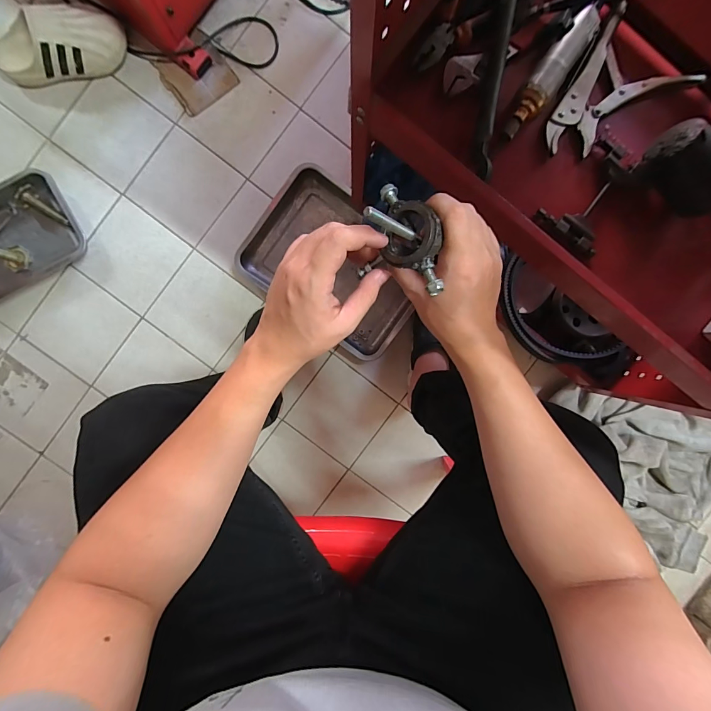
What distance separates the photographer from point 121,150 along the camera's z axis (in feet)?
2.54

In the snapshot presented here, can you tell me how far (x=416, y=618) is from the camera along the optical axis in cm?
34.5

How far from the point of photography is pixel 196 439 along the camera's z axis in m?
0.28

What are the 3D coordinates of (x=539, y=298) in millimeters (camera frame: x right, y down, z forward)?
(379, -117, 723)

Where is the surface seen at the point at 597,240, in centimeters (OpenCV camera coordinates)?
(32.2, -15.3, 46.3)

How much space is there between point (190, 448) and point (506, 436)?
25.8 cm

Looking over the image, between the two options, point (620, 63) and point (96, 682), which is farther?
point (620, 63)

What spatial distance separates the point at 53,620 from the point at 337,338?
0.26 metres

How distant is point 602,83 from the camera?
443 mm

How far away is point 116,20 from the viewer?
71.8cm

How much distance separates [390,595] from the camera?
14.90 inches

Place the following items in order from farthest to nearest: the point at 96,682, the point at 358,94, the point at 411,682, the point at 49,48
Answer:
the point at 49,48
the point at 358,94
the point at 411,682
the point at 96,682

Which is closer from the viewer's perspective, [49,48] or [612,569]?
[612,569]

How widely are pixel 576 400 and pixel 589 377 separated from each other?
0.299 feet

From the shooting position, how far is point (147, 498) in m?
0.27

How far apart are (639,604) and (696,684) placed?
4.4 cm

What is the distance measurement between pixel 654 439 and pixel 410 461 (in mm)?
523

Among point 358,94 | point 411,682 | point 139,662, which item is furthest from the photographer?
point 358,94

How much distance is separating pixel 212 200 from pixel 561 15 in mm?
681

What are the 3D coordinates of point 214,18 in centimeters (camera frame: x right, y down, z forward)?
(-29.7, -71.1, 74.5)

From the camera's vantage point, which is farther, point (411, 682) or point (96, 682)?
point (411, 682)

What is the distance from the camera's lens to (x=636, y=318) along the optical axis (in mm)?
427

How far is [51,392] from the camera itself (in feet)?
2.68
